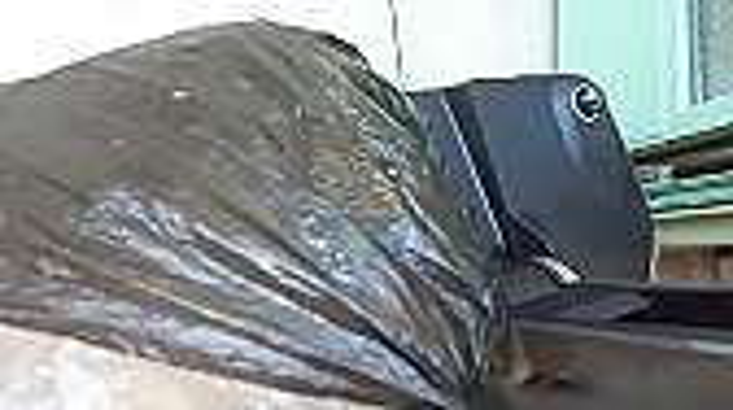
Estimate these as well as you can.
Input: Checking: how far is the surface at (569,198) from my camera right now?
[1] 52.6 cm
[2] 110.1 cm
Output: 1
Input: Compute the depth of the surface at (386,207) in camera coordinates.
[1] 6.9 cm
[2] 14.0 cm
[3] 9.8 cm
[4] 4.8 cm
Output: 2
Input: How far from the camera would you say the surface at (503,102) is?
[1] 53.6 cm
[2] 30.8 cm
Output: 1
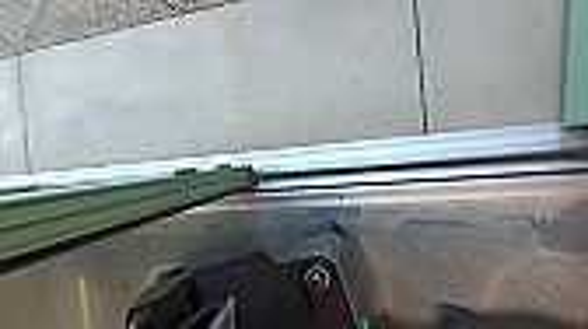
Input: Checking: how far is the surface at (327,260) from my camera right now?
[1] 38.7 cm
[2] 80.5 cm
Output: 2
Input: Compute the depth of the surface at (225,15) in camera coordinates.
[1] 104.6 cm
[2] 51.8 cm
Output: 1
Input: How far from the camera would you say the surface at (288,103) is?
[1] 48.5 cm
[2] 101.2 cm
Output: 2
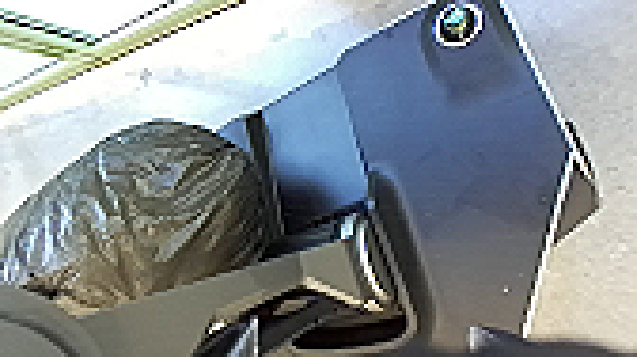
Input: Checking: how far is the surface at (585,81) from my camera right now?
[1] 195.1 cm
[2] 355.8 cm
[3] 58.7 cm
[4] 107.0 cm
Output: 3
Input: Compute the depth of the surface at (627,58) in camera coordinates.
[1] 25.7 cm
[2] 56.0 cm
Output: 2
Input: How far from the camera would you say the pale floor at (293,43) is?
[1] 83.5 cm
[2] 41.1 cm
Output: 1
